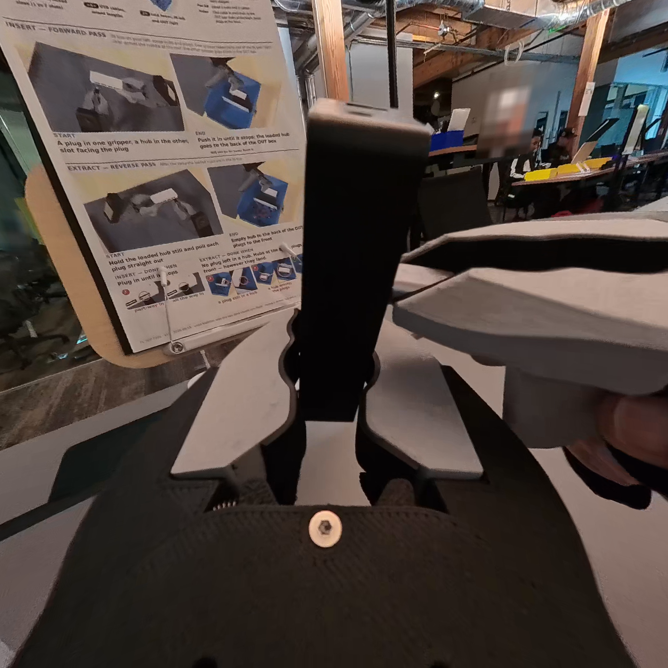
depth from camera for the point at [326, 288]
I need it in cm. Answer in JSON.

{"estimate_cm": 7.8}

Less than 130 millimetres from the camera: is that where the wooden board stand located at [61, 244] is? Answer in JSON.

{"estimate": false}

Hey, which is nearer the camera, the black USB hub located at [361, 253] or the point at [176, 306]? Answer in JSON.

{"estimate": "black USB hub located at [361, 253]"}

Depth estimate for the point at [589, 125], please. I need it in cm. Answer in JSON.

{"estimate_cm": 492.4}

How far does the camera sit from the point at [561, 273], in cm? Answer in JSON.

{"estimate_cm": 6.6}

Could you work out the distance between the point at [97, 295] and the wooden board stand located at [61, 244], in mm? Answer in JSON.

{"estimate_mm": 58}

